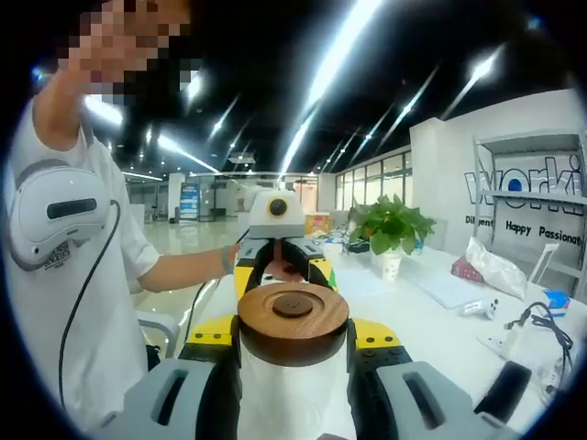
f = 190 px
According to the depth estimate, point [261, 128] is 3.93m from the camera.
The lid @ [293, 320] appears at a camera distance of 0.10m.
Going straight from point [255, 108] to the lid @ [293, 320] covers 3.83m.
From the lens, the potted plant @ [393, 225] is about 0.69m away.
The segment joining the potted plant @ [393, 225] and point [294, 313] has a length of 0.69m.
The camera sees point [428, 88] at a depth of 1.94m.
